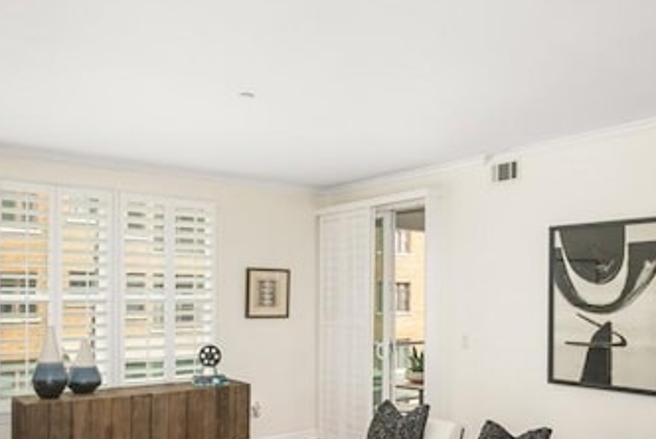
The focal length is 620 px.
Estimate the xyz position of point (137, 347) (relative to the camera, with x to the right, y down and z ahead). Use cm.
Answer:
(-158, 107, 507)

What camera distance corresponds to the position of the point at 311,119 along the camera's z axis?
3.89 meters

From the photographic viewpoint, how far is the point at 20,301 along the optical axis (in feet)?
15.0

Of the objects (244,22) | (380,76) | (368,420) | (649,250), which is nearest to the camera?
(244,22)

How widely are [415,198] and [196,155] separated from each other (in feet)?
5.89

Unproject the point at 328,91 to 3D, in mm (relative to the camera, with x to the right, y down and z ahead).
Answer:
(7, -657, 3391)

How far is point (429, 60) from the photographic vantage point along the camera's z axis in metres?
2.96

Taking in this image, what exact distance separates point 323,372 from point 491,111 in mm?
3265

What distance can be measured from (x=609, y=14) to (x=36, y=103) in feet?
9.69

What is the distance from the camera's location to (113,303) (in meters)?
4.98

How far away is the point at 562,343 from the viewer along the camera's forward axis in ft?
13.4

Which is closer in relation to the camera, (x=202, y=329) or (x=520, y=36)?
(x=520, y=36)

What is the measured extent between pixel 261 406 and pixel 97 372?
171cm

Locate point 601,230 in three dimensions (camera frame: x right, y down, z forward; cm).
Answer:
(175, 8, 396)

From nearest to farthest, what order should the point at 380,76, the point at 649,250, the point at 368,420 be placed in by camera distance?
1. the point at 380,76
2. the point at 649,250
3. the point at 368,420

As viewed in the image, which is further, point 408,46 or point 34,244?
point 34,244

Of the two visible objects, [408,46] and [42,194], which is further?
[42,194]

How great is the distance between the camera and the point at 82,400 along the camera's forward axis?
4.30m

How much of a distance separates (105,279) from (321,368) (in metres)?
2.23

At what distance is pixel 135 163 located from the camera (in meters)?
5.15

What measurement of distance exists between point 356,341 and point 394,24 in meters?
3.54

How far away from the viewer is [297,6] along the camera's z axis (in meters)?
2.44

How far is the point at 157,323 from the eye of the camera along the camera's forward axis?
5.21 m
